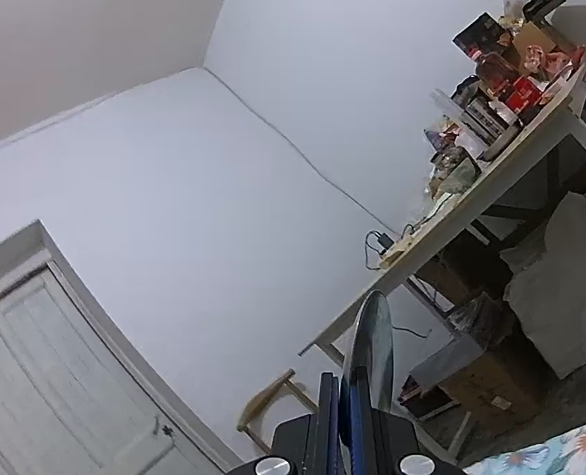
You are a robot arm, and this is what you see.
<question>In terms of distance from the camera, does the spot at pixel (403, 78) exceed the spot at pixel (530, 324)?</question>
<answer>yes</answer>
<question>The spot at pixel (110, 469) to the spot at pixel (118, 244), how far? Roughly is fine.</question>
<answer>4 feet</answer>
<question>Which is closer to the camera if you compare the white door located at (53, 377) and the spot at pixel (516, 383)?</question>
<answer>the spot at pixel (516, 383)</answer>
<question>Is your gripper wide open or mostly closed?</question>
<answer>Mostly closed</answer>
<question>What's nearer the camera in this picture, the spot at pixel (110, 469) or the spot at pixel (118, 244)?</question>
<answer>the spot at pixel (110, 469)</answer>
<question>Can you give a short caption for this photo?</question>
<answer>Tilted view of a room with a cluttered table</answer>
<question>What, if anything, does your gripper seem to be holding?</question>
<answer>A thin, grey object with a rounded end</answer>
